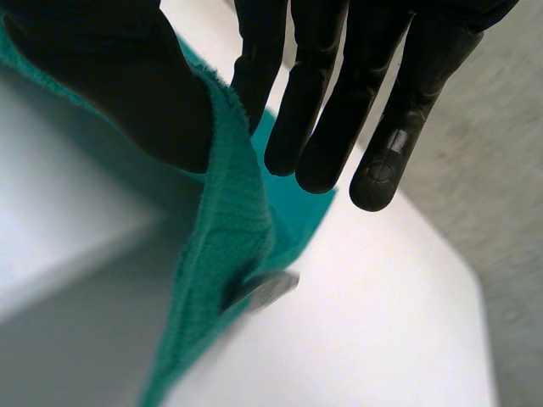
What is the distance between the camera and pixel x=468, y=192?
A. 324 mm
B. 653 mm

B.

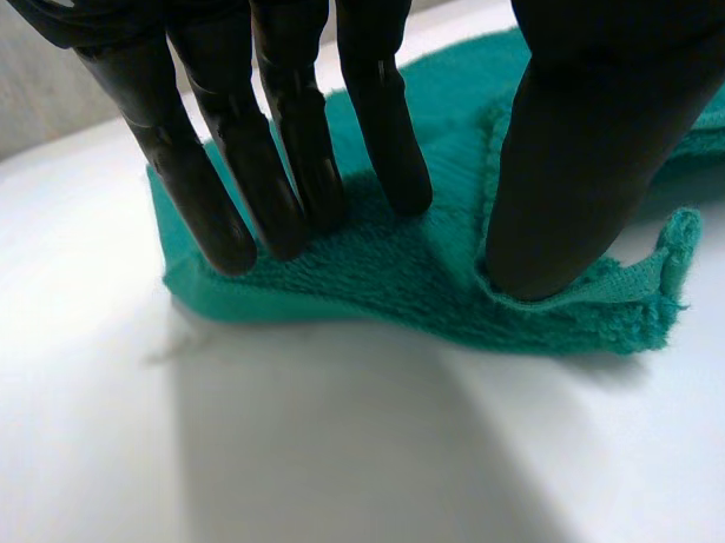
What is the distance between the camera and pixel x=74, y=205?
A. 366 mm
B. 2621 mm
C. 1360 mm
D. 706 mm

A.

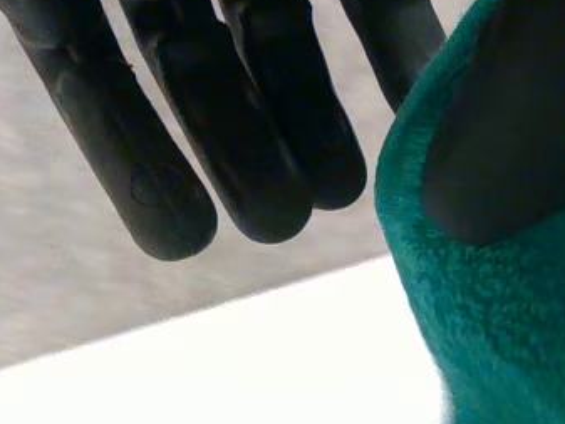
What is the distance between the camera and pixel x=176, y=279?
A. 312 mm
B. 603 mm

B.

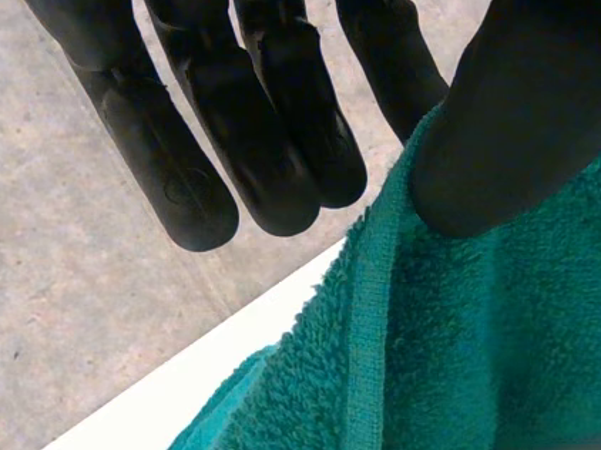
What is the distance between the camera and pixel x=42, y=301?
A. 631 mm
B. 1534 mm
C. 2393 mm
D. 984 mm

A.

